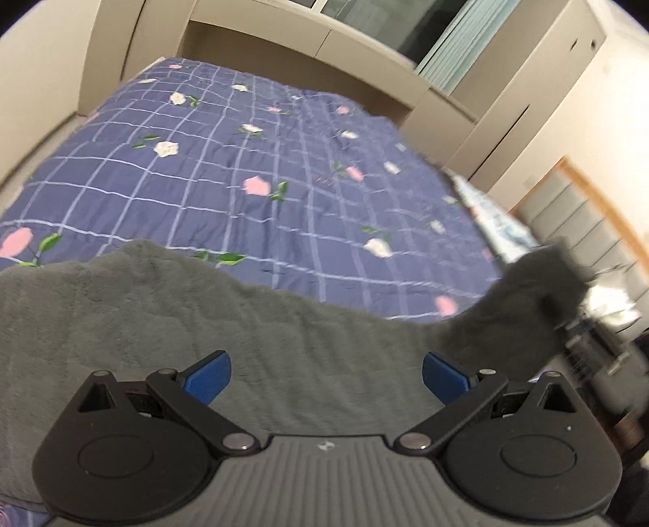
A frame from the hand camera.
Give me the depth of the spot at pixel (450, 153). Around 182.0 centimetres
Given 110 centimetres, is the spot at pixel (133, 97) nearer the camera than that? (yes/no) Yes
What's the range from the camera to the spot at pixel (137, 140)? Around 37.4 centimetres
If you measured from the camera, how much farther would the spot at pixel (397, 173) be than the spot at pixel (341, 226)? Around 30.7 centimetres
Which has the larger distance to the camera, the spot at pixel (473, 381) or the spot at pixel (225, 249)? The spot at pixel (225, 249)
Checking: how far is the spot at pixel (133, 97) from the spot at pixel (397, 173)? Around 70.9 centimetres
